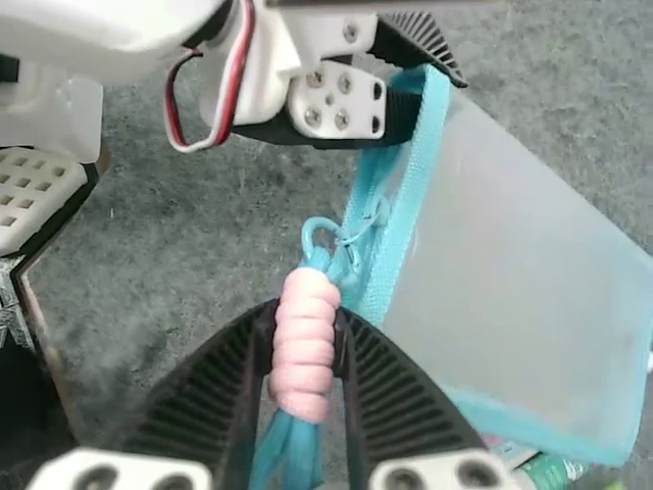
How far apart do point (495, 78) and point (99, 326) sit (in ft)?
0.912

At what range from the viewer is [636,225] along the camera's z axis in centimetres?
31.9

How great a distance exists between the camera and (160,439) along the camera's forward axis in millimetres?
80

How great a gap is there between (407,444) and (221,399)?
0.037m

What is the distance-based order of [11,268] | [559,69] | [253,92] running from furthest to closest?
[559,69] → [11,268] → [253,92]

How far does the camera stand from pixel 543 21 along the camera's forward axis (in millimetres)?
322

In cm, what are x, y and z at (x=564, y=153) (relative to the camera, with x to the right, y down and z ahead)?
(15.3, -6.2, 31.0)

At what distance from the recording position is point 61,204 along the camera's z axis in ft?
0.745

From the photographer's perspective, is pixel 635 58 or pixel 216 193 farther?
pixel 635 58

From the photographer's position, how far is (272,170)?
25.8cm

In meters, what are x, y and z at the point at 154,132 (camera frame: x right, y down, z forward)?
(-0.097, -0.060, 0.245)

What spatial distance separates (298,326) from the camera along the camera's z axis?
120 mm

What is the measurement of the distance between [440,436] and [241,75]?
0.092m

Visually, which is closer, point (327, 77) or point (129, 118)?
point (327, 77)

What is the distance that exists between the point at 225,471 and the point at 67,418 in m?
0.188

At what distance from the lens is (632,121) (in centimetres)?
33.4

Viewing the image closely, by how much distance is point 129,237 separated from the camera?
0.778 ft

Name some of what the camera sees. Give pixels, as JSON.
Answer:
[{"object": "slider", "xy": [352, 250]}]
